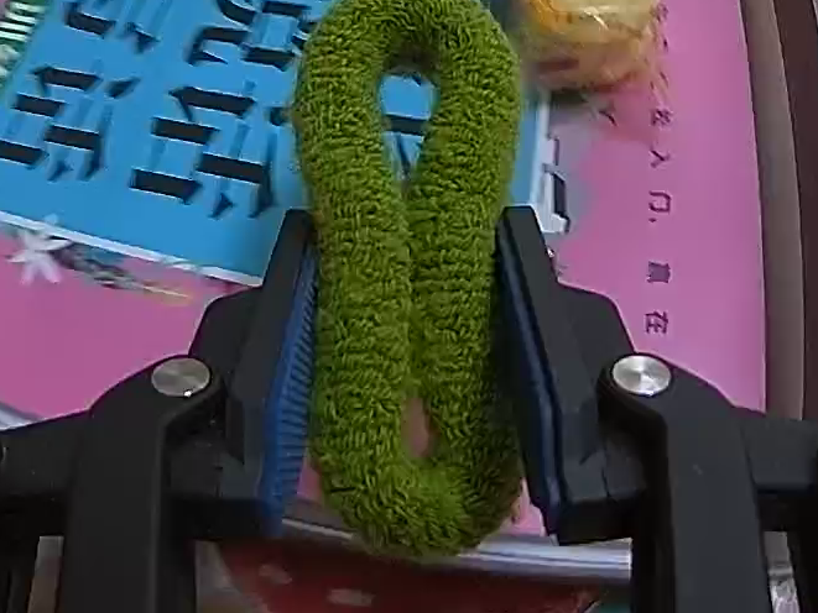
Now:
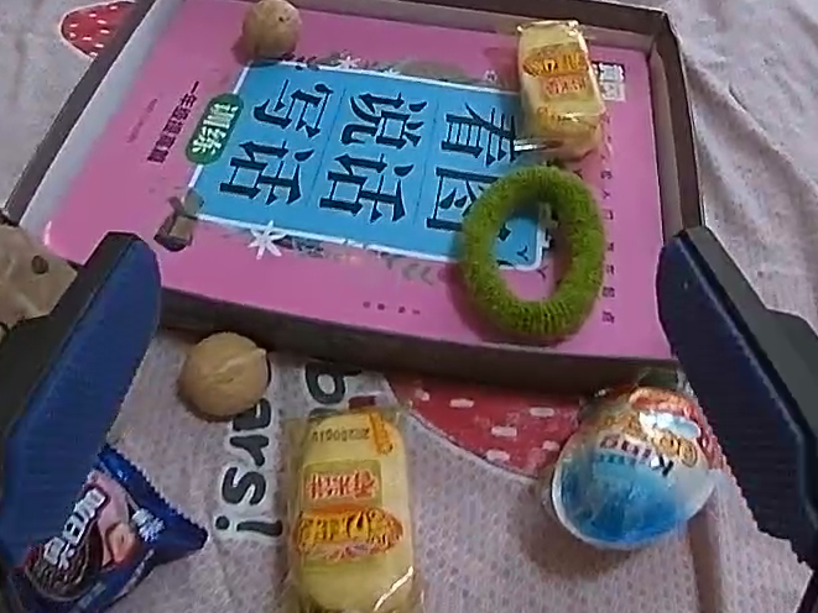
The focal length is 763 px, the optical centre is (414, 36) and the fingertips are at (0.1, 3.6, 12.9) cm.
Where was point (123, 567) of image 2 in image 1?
out of view
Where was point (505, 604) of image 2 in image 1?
out of view
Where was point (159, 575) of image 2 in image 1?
out of view
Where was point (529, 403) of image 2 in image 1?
[478, 605]
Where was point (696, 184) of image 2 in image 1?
out of view
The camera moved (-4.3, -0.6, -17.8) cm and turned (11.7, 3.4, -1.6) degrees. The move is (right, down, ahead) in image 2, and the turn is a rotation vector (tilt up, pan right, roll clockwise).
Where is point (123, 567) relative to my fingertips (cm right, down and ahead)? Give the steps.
In image 1: out of view, so can't triangulate
Depth ≈ 19.3 cm
Right of the camera ≈ -9.6 cm
Down from the camera ≈ 17.6 cm
Offset = (right, down, depth) - fingertips = (-9.6, 17.6, 19.3) - (0.1, 3.6, 12.9) = (-9.7, 14.0, 6.4) cm
Between the fingers? no
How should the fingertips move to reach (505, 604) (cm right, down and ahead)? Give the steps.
In image 1: out of view, so can't triangulate
Depth ≈ 20.4 cm
Right of the camera ≈ 3.1 cm
Down from the camera ≈ 19.3 cm
Offset = (right, down, depth) - fingertips = (3.1, 19.3, 20.4) - (0.1, 3.6, 12.9) = (3.0, 15.7, 7.5) cm
Between the fingers? no
